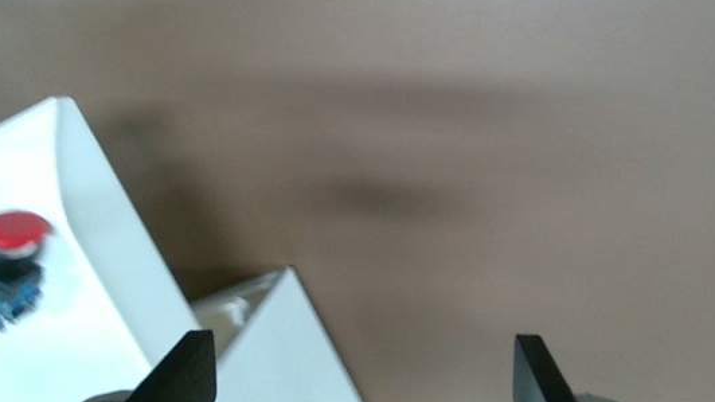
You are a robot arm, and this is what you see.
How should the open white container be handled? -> Grip it gently by one of its thin walls and keep it level so nothing inside spills.
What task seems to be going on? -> The gripper seems to be moving near a white container, perhaps to pick something up or put it down.
Estimate the left/right move needed to align the gripper with the button at (8, 258). -> 261 millimeters left
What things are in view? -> White open container, red-topped item, gripper fingers, brownish surface
